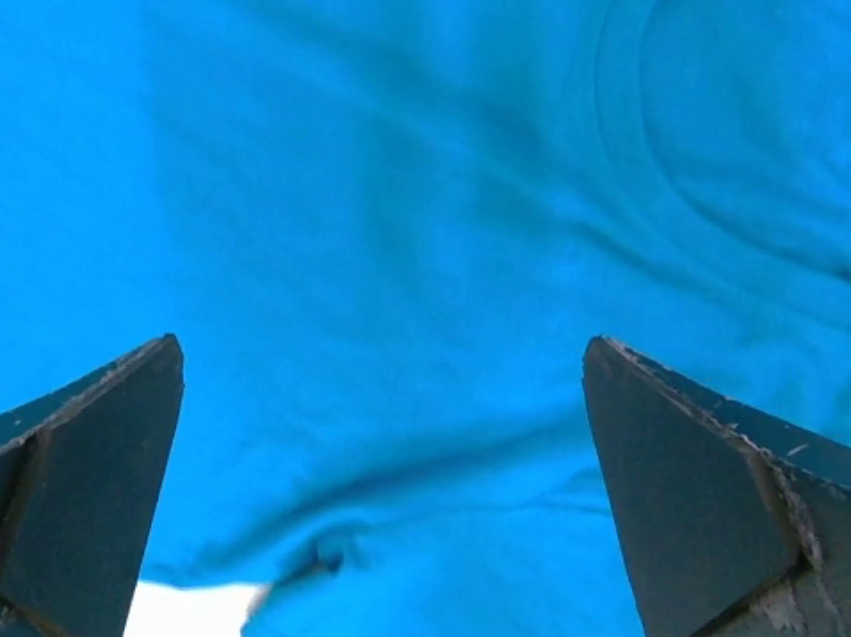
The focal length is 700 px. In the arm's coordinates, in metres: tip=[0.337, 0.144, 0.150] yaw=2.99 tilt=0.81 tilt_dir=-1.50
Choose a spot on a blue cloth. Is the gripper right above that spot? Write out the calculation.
Blue cloth: pixel (397, 120)
Going straight down, the gripper lands at: (460, 278)
Gap right in the picture: about -0.025 m
Gap up in the picture: about 0.062 m
Picture right, in the arm's axes = (cos(yaw), sin(yaw)) = (cos(2.99), sin(2.99)) = (-0.989, 0.151)
Picture up, in the arm's axes = (-sin(yaw), cos(yaw)) = (-0.151, -0.989)
Move = gap right * picture right + gap up * picture up = -0.025 * (-0.989, 0.151) + 0.062 * (-0.151, -0.989) = (0.015, -0.065) m
New position = tip + move = (0.337, 0.144) + (0.015, -0.065) = (0.352, 0.079) m
Distance to move = sqrt(0.015^2 + (-0.065)^2) = 0.067 m
Lined up (within 0.02 m)? 0.067 >= 0.02, so no
